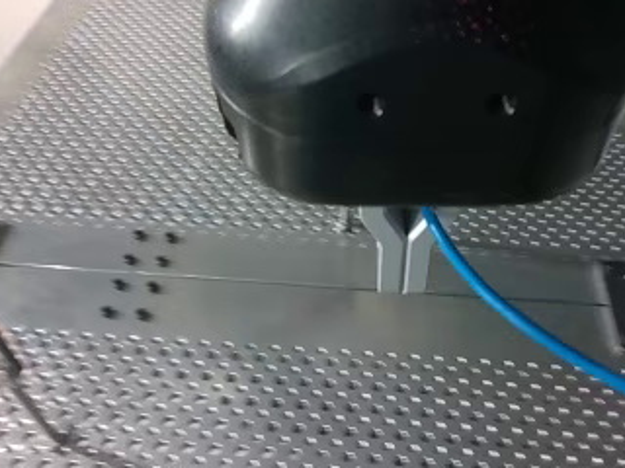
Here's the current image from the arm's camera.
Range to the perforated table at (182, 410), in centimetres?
47 centimetres, roughly.
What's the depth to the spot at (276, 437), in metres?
I'd estimate 0.45 metres.
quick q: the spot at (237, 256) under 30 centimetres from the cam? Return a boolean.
False
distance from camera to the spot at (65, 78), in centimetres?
Around 77 centimetres.
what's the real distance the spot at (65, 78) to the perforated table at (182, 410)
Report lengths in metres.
Around 0.49 metres, point to point.
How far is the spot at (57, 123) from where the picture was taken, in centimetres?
The spot at (57, 123) sits about 71 centimetres away.
